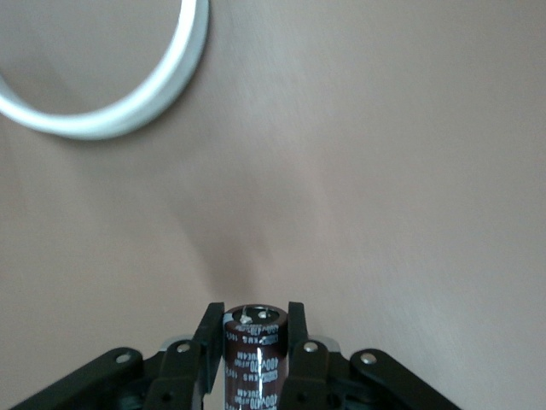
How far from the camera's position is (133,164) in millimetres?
221

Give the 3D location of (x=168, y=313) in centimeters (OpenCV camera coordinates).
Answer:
(-7.3, 7.1, 22.4)

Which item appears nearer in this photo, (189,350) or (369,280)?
(189,350)

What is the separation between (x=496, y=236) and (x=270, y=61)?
0.180 meters

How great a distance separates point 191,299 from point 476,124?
0.703 feet

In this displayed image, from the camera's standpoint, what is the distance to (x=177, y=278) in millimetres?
222

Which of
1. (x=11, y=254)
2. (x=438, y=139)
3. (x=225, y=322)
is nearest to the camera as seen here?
(x=225, y=322)

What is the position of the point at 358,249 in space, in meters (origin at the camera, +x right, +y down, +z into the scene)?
(0.053, 0.026, 0.213)

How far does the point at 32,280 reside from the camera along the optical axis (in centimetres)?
23.0

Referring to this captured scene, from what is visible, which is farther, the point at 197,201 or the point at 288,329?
the point at 197,201

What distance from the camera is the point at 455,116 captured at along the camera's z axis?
0.667 ft

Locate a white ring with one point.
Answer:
(112, 120)

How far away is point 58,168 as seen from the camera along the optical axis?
22.5cm

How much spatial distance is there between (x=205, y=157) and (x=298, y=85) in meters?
0.075

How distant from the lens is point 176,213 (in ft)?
0.722

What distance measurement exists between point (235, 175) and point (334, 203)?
67 mm

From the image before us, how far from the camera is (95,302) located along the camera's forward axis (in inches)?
8.97

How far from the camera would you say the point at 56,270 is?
0.750 feet
